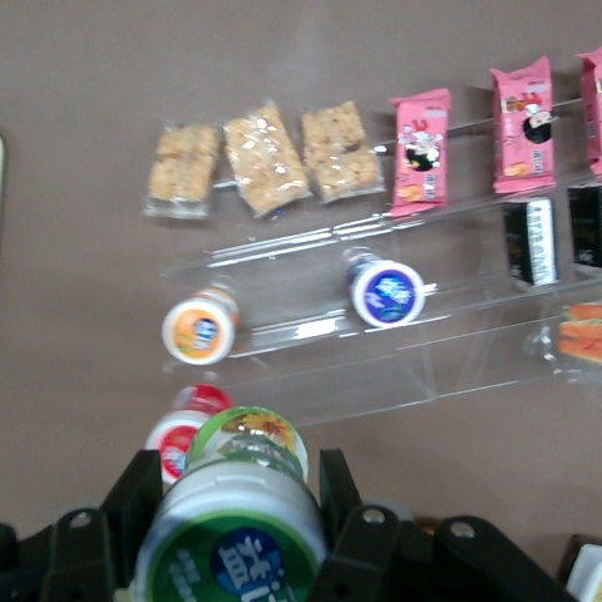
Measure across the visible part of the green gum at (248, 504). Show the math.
True size ≈ 4.2 cm
Endpoints: (161, 504), (317, 504)
Size in pixels = 317 - 161 = 156 px
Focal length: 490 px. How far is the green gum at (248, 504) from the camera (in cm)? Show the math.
Distance from the camera = focal length × true size / size in pixels = 490 × 4.2 / 156 = 13.2 cm
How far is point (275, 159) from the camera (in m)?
0.504
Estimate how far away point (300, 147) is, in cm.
53.9
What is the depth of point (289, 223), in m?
0.554
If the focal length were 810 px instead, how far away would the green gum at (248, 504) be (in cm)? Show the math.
Distance from the camera = focal length × true size / size in pixels = 810 × 4.2 / 156 = 21.8 cm
